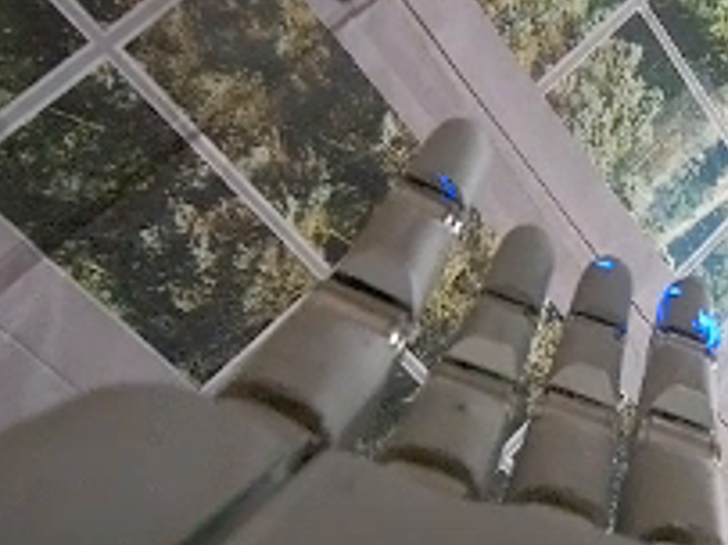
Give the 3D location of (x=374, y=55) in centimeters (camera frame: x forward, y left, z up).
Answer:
(65.6, -1.4, 15.1)

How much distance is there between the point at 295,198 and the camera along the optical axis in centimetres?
66.4

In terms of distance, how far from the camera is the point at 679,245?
69.5cm

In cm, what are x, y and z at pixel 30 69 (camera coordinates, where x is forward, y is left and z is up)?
(63.9, 19.4, 11.7)

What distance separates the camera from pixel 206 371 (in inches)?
26.43

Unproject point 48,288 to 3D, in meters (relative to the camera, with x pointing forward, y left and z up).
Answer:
(0.655, 0.192, -0.013)

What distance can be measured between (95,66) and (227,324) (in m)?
0.178

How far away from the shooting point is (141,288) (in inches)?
26.05

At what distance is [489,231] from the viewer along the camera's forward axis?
2.226ft

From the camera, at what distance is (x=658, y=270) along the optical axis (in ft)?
2.287

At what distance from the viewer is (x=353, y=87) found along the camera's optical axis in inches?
25.90

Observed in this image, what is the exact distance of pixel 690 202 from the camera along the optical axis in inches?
27.23

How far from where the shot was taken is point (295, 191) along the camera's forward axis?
663 millimetres
